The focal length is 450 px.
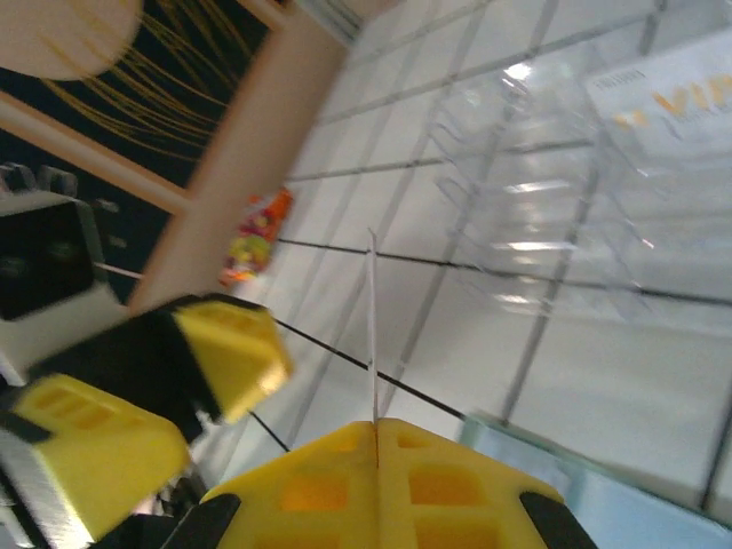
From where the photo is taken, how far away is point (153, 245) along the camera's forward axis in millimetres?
677

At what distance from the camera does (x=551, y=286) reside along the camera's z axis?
0.276 meters

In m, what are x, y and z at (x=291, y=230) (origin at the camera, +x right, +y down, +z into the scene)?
(-0.101, -0.066, 0.612)

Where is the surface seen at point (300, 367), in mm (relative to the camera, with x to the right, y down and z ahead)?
(-66, 89, 454)

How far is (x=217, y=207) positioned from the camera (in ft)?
2.356

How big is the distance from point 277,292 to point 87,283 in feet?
1.213

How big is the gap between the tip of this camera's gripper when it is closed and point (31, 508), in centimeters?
12.9

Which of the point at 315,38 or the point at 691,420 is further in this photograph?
the point at 315,38

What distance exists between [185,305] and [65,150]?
0.550m

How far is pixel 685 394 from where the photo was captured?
203 mm

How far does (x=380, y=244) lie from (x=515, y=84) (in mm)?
183

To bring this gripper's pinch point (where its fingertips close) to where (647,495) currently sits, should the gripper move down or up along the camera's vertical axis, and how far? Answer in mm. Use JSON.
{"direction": "down", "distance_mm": 57}

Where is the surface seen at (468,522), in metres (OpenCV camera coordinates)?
(0.013, 0.031, 0.057)

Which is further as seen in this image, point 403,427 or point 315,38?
point 315,38

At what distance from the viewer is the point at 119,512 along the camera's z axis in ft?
0.426

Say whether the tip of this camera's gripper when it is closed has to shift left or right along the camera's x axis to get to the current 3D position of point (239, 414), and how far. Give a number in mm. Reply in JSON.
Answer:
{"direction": "left", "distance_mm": 59}

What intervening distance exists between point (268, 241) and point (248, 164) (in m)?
0.196

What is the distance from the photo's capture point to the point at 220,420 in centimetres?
21.6

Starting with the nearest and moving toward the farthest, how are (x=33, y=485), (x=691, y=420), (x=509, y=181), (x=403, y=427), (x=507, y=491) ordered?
1. (x=507, y=491)
2. (x=403, y=427)
3. (x=33, y=485)
4. (x=691, y=420)
5. (x=509, y=181)

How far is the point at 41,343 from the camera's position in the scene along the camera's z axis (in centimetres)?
18.3

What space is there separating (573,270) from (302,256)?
349 mm

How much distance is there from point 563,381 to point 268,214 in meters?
0.468

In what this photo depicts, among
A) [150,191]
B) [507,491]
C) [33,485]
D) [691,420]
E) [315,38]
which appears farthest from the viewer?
[315,38]

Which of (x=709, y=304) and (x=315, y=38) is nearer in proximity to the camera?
(x=709, y=304)

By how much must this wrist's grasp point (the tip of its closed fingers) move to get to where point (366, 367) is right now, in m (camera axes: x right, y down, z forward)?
(-0.001, 0.039, 0.285)

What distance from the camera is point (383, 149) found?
1.678ft

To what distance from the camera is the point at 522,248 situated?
12.02 inches
